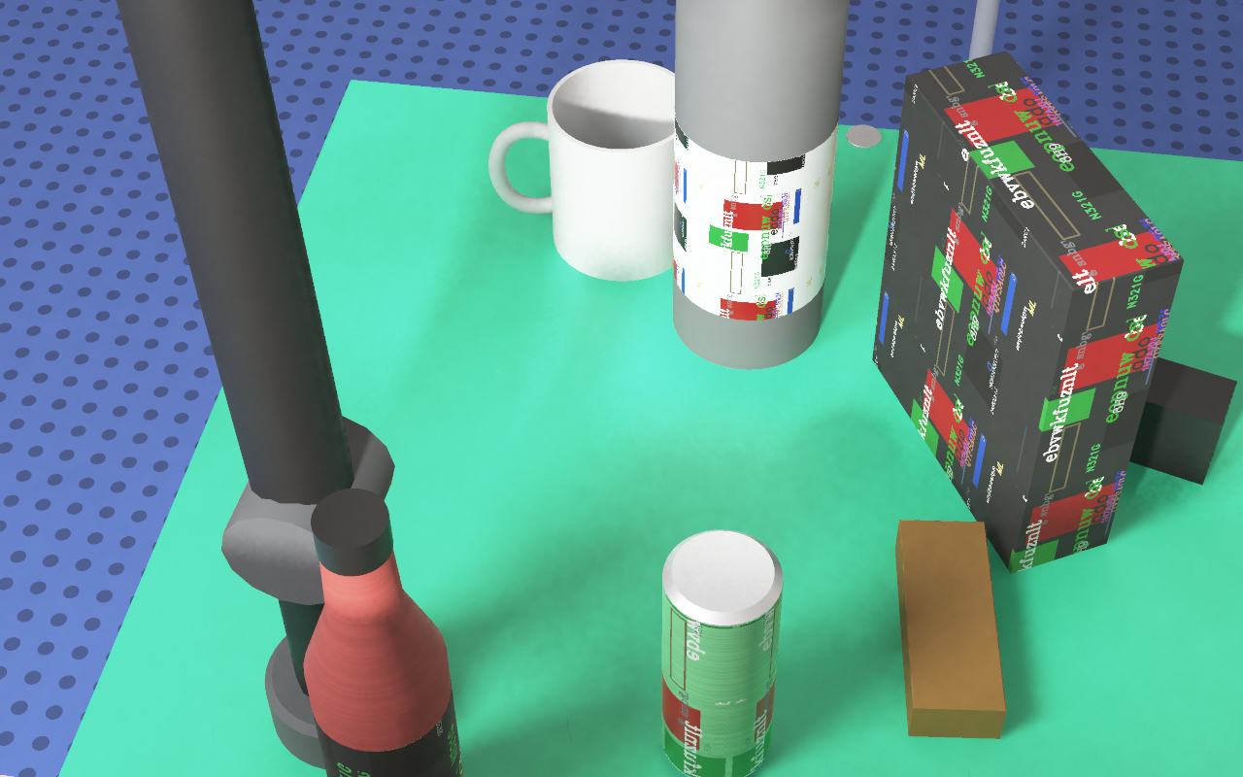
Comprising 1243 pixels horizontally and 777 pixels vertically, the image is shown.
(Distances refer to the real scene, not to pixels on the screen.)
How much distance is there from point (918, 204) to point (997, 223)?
0.09 meters

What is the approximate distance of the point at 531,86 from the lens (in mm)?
2703

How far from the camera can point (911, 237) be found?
3.314 feet

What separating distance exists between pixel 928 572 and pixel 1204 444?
0.17 metres

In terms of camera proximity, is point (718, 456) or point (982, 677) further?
point (718, 456)

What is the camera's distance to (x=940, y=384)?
3.363 ft

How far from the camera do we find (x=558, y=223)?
3.801 ft

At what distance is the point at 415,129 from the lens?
49.70 inches

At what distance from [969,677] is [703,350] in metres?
0.27

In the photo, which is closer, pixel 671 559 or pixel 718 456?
pixel 671 559

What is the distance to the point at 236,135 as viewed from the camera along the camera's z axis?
26.19 inches

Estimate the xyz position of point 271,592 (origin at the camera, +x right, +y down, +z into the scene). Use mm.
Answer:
(-153, 89, 836)

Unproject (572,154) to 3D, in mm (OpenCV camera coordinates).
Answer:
(-28, -134, 1102)

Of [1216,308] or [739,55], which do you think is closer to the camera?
[739,55]

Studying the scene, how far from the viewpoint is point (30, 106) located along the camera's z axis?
105.75 inches

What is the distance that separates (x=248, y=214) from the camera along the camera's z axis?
690 mm

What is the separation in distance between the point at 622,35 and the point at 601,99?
5.431ft
